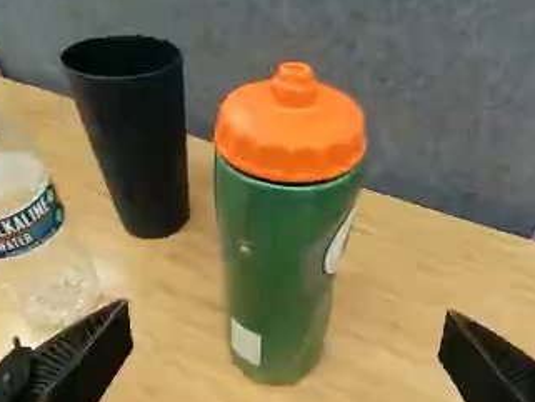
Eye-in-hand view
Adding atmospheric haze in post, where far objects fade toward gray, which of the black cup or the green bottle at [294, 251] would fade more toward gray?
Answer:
The black cup.
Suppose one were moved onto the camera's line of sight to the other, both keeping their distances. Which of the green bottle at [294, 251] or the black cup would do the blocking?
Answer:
The green bottle.
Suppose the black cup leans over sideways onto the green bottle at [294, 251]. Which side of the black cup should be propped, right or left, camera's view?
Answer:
Right.
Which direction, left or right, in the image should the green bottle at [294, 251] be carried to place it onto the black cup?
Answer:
Left.
